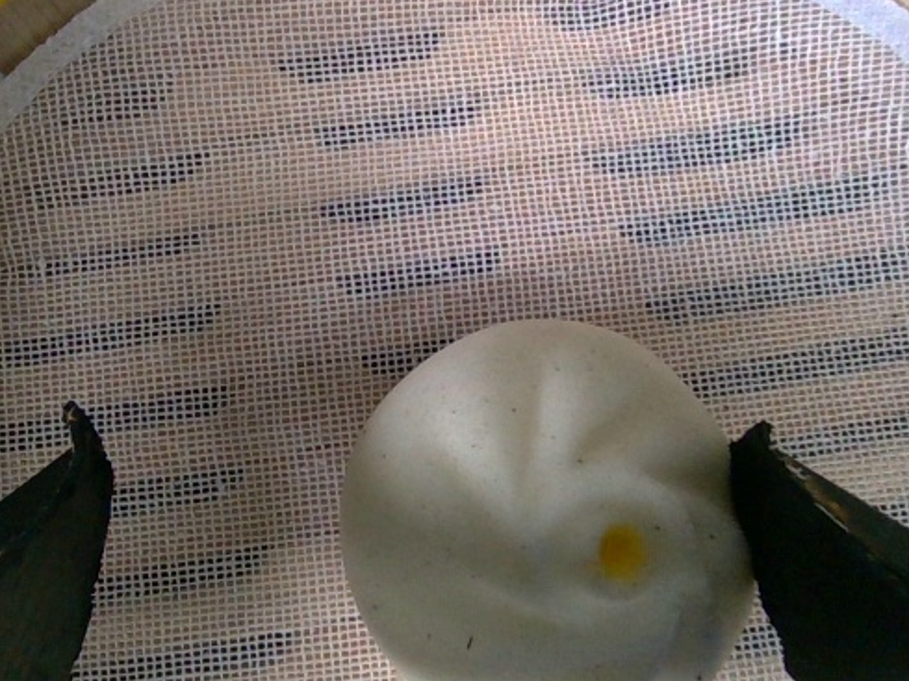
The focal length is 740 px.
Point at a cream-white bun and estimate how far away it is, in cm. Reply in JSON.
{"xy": [544, 529], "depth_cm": 8.3}
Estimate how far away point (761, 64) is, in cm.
12.8
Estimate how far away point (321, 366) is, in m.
0.123
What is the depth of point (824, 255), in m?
0.128
